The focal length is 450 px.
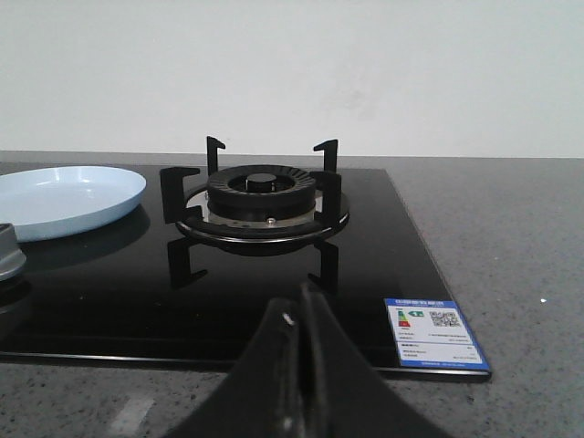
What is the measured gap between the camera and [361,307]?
0.964ft

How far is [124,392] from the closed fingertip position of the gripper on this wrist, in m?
0.156

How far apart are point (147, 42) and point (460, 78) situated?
0.467 m

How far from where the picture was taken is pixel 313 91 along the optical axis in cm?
68.8

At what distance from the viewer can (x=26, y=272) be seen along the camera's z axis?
340mm

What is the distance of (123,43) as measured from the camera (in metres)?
0.677

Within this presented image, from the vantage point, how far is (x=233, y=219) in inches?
16.33

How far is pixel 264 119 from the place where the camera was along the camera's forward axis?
27.91 inches

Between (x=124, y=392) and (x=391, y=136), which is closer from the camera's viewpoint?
(x=124, y=392)

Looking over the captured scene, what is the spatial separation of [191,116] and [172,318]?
0.488 m

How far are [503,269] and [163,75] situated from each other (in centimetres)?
55.3

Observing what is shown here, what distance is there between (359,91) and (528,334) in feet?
1.580

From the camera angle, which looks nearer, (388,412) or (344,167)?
(388,412)

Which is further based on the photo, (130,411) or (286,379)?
(130,411)

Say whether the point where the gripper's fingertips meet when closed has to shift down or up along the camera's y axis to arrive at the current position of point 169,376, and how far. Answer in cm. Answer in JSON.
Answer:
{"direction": "down", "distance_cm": 5.8}

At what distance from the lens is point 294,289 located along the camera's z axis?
314 millimetres

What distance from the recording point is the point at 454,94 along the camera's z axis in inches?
26.71

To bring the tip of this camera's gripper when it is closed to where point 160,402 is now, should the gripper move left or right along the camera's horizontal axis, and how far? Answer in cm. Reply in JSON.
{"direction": "left", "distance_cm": 6.7}

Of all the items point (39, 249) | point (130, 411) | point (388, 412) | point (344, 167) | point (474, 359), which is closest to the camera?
point (388, 412)

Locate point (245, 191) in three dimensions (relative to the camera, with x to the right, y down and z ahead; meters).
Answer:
(-0.045, -0.017, 0.453)

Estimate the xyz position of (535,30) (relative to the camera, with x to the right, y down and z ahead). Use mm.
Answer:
(347, -251, 639)

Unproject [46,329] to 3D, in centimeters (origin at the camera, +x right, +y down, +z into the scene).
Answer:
(-14.6, 7.3, 27.4)

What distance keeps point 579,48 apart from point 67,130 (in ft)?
2.579

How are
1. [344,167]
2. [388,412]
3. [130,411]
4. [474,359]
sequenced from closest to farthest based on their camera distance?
[388,412] → [130,411] → [474,359] → [344,167]

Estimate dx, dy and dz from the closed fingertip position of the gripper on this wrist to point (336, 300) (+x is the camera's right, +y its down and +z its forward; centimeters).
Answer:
(2.9, 3.0, 18.5)

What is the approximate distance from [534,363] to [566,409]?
3.4 cm

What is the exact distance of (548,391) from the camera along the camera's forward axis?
0.232 meters
